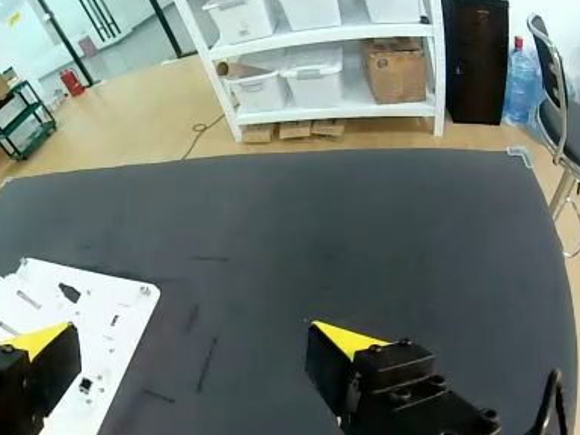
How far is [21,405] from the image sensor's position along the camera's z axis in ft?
0.15

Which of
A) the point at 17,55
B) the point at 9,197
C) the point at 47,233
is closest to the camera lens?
the point at 47,233

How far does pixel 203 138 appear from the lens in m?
1.78

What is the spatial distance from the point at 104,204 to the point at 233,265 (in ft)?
0.91

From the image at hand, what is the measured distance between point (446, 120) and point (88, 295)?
1712 mm

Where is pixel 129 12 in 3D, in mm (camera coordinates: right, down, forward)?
(-1556, -2230, 2582)

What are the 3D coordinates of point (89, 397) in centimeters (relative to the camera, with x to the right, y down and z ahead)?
(-19.3, 19.2, 24.3)

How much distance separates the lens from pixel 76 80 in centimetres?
289.7

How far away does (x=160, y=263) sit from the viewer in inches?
14.12

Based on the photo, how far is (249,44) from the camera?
130.0 centimetres

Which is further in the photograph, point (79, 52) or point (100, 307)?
point (79, 52)

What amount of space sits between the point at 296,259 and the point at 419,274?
5.04 inches

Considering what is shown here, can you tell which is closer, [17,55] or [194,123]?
[194,123]

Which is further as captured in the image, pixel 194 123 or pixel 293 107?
pixel 194 123

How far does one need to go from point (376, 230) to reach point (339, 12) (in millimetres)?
1210

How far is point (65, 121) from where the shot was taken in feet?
8.64

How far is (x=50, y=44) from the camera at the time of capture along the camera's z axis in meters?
2.67

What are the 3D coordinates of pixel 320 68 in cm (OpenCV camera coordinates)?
(17.3, -67.3, 136.0)

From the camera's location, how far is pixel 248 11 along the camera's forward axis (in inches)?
47.00

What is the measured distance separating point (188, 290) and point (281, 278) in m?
0.10

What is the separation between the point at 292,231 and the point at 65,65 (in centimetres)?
416.1

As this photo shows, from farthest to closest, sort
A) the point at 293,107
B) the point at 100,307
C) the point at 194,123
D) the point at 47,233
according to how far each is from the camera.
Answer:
the point at 194,123 > the point at 293,107 > the point at 47,233 > the point at 100,307

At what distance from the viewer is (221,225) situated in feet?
1.25
